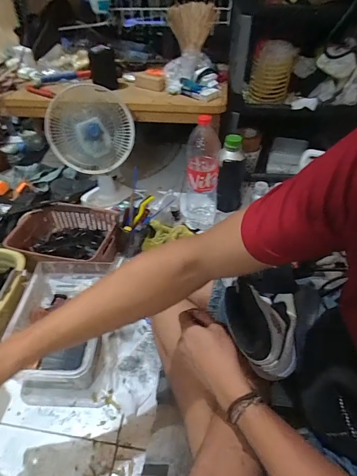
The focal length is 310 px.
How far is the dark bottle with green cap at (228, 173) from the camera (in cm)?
94.0
